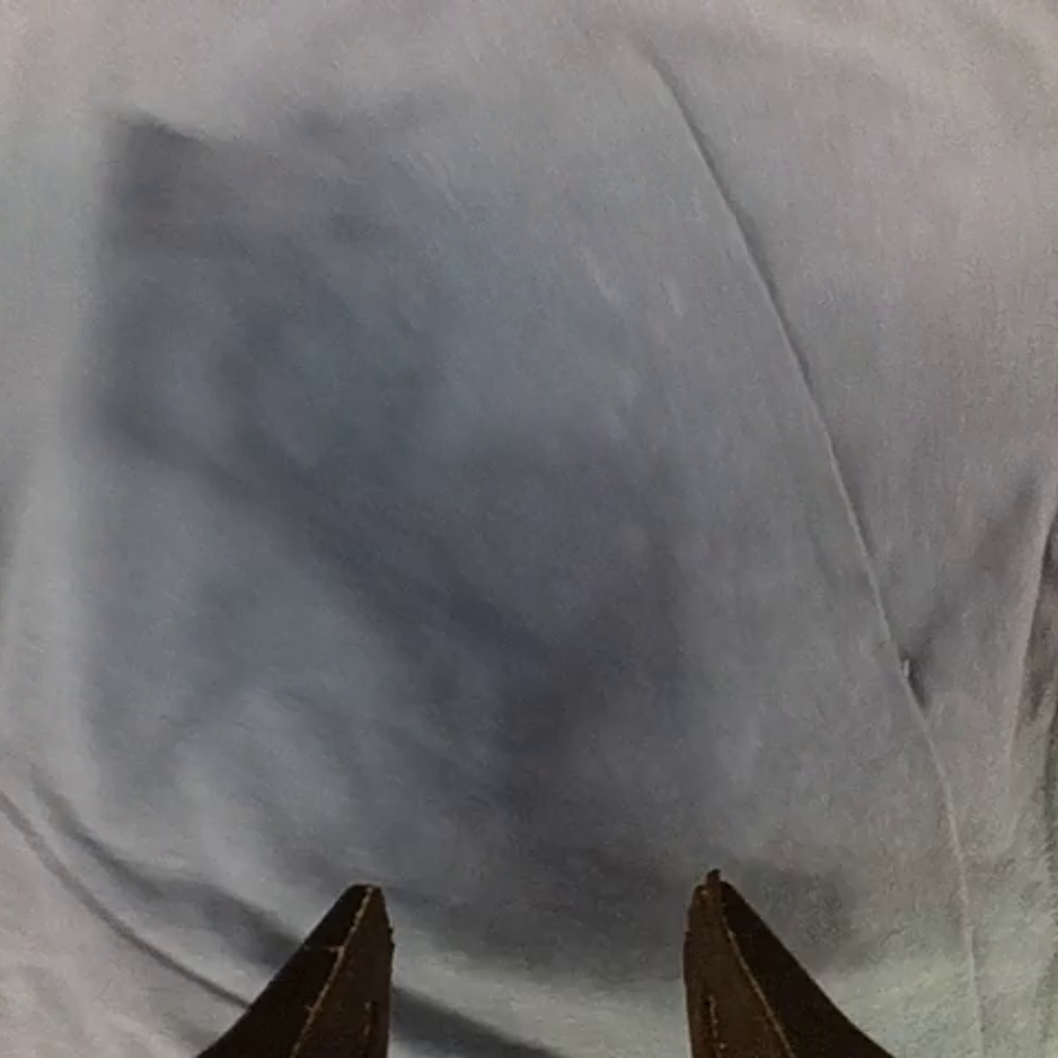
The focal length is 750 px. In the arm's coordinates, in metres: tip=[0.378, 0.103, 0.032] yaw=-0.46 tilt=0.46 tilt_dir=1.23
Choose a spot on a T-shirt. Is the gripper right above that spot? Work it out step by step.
T-shirt: at (527, 463)
Where the gripper would land: (547, 857)
Error right in the picture: about -0.002 m
Error up in the picture: about 0.066 m
Picture right, in the arm's axes = (cos(yaw), sin(yaw)) = (cos(-0.46), sin(-0.46)) = (0.896, -0.444)
Picture up, in the arm's axes = (-sin(yaw), cos(yaw)) = (0.444, 0.896)
Move = error right * picture right + error up * picture up = -0.002 * (0.896, -0.444) + 0.066 * (0.444, 0.896) = (0.028, 0.060) m
Goal = tip + move = (0.378, 0.103) + (0.028, 0.060) = (0.406, 0.163) m
Length of the move = sqrt(0.028^2 + 0.060^2) = 0.066 m
Lined up (within 0.02 m)? 0.066 >= 0.02, so no
